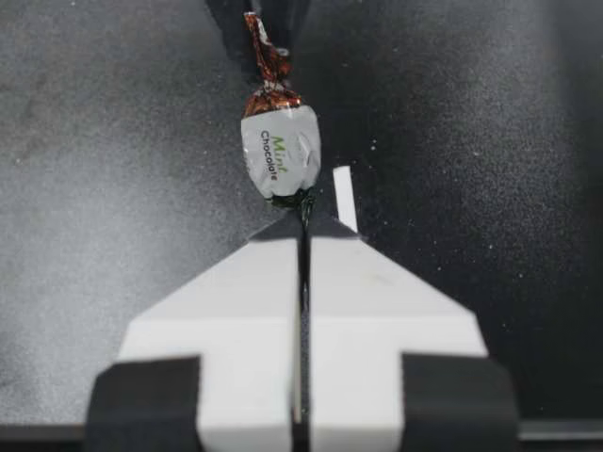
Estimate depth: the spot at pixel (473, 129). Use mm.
330
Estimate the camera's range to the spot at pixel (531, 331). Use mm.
299
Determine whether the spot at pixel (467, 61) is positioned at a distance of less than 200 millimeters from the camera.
no
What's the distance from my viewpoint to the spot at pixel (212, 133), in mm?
352
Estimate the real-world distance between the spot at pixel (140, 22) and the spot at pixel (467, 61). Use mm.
202
